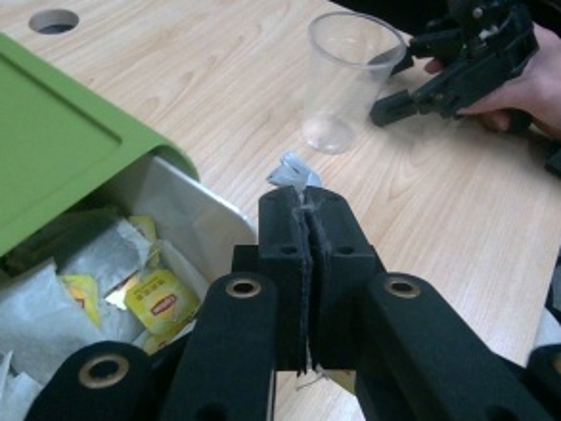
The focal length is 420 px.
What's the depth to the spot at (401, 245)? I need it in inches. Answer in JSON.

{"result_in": 12.2}

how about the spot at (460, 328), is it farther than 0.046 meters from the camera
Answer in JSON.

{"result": true}

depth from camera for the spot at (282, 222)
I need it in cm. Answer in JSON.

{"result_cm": 9.5}

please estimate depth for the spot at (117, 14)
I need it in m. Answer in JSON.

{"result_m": 0.445}

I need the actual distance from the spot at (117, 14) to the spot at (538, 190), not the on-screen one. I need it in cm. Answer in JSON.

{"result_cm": 45.2}

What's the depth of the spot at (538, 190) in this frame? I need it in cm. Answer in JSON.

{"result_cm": 36.2}

